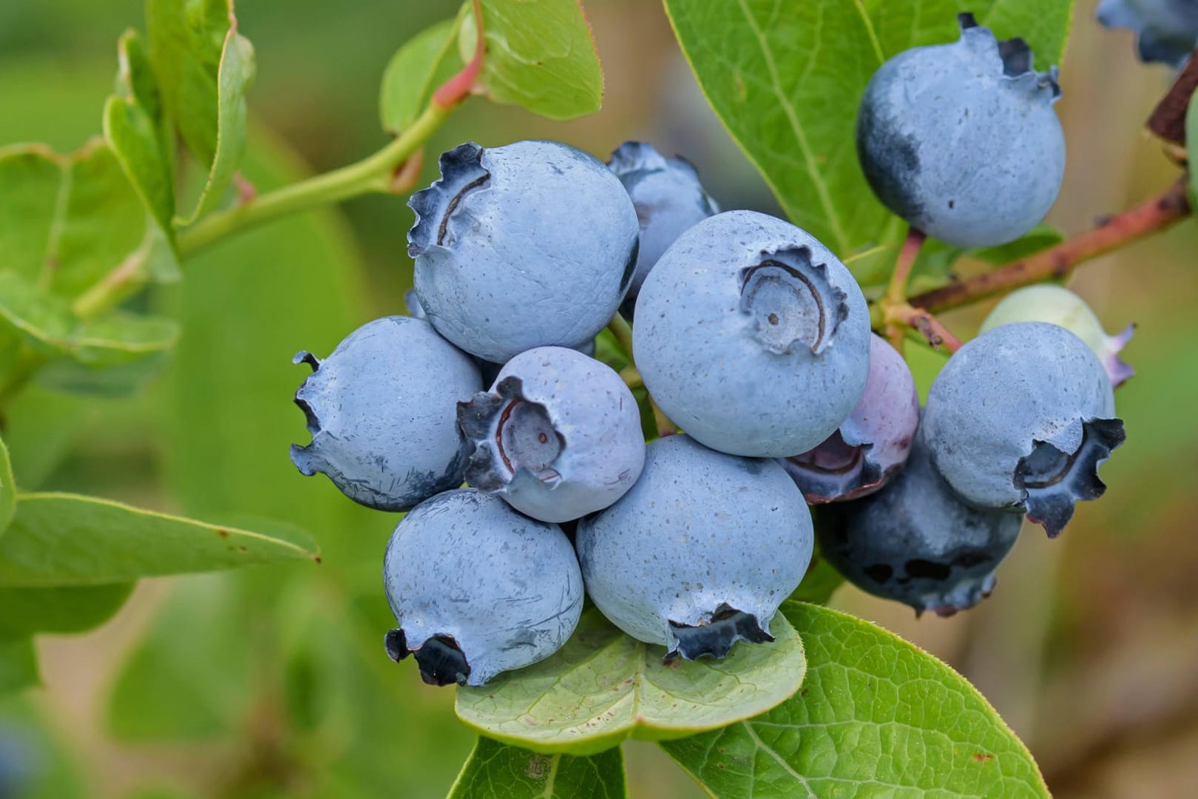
For this image, determine the depth of the blueberry at pixel (753, 336). [cm]
10.0 cm.
Is distance camera to the berry cluster smaller than 23 cm? Reply YES or NO.
YES.
What depth would a depth sensor at the camera report for the broad green leaf at pixel (629, 690) in cm?
10.9 cm.
please estimate depth for point (546, 380)
[cm]
10.1 cm.
camera to point (628, 593) distance pls
[cm]
10.5 cm.
Estimate the true distance between the blueberry at pixel (753, 336) and point (546, 380). [cm]
1.2 cm.
Relative to the camera, is point (884, 317) nearer than point (554, 578)? Reply YES or NO.
NO.
